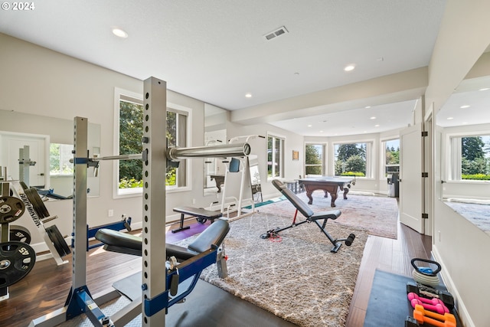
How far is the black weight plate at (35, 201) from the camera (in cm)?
221.5
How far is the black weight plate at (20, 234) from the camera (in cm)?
227.7
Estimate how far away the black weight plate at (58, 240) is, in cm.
229.1
